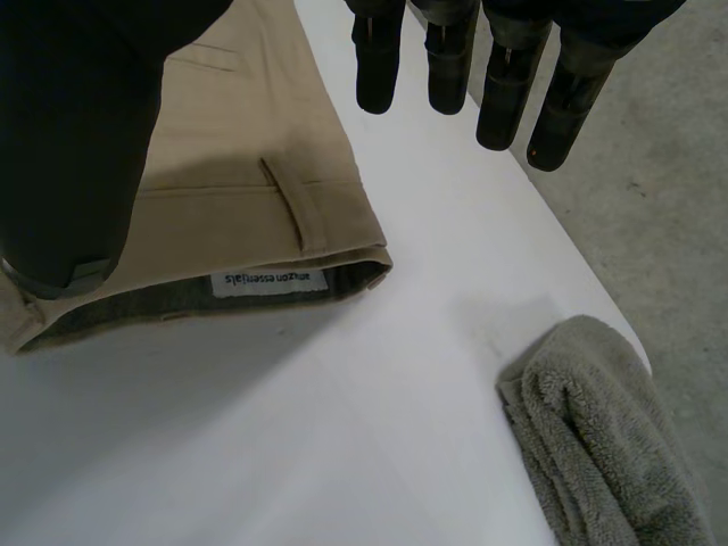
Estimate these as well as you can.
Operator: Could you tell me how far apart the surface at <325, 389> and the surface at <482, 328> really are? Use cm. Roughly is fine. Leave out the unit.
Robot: 18
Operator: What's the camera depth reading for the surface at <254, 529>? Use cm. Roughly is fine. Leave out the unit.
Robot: 18
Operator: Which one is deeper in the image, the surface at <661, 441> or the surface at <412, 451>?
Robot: surface at <661, 441>
